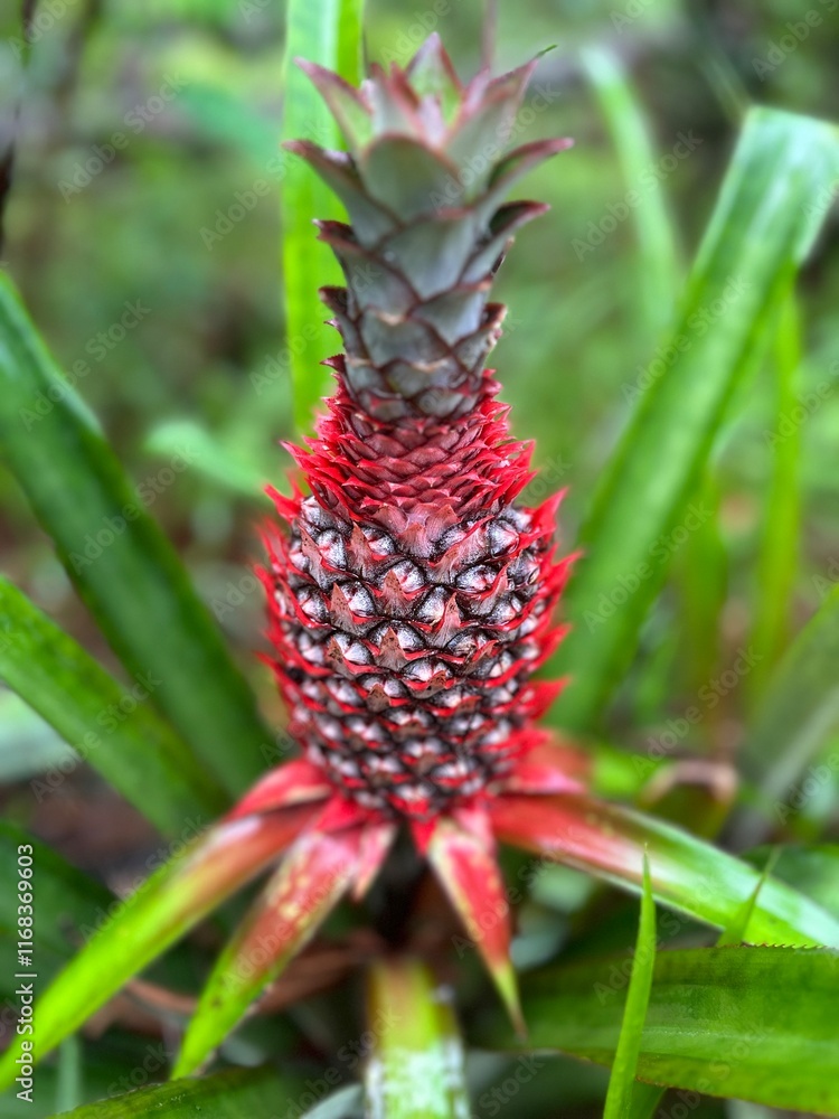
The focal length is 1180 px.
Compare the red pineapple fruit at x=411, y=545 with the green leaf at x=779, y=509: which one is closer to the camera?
the red pineapple fruit

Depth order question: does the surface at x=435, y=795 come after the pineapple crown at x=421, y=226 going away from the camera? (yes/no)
yes

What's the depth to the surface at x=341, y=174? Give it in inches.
about 10.0 inches

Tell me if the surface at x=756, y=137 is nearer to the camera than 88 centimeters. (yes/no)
yes

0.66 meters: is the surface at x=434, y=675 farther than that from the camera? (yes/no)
no

